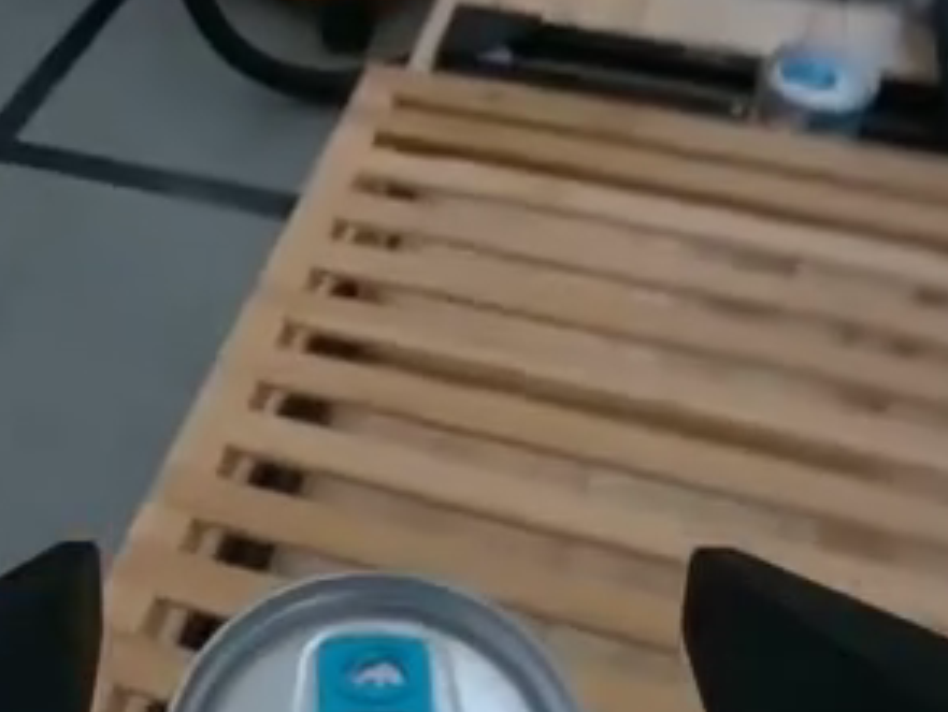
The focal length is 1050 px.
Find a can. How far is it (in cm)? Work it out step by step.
Position in the image: (817, 85)
Opposite edges: (758, 77), (873, 98)
Size in pixels = sqrt((873 - 758)^2 + (98 - 77)^2) = 117 px
Physical size ≈ 5.2 cm
Distance from the camera = focal length * physical size / size in pixels = 1050 * 5.2 / 117 = 46.7 cm
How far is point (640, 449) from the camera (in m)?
0.302
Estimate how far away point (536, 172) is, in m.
0.396
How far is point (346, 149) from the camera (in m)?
0.398
